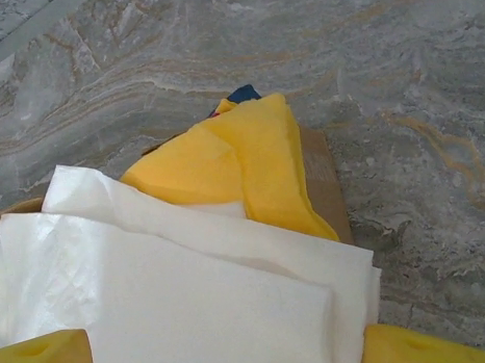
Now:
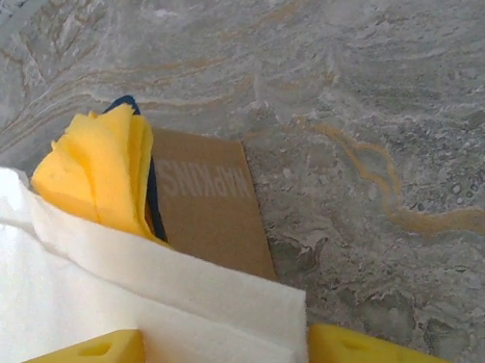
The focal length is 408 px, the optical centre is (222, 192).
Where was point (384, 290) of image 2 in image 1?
[466, 267]
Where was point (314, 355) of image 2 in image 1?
on the gripper
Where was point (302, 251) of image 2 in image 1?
[384, 232]
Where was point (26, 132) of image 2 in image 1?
[76, 117]
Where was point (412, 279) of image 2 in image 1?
out of view
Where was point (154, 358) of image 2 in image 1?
moved
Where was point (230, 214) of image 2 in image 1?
[327, 197]
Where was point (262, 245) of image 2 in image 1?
[347, 227]
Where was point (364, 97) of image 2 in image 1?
[451, 94]
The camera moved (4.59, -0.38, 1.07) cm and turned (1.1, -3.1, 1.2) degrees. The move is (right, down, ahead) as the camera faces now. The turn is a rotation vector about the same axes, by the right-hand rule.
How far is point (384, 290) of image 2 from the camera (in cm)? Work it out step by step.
In image 1: (466, 267)
Lens distortion: small
Without the rotation = (466, 267) rotated by (-1.1, 3.1, -1.2) degrees = (500, 272)
Parallax in x = 500 - 384 = 116 px
Pixels from centre = 500 - 222 = 278 px
Depth = (focal length · move right - pixels from centre · move ahead) / parallax = (408 · 4.59 - 278 · 1.07) / 116 = (1872.72 - 297.46) / 116 = 1575.26 / 116 = 13.6 cm
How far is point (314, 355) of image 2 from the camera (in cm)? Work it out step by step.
In image 1: it moves with the camera, so can't triangulate
Depth ≈ 8.4 cm
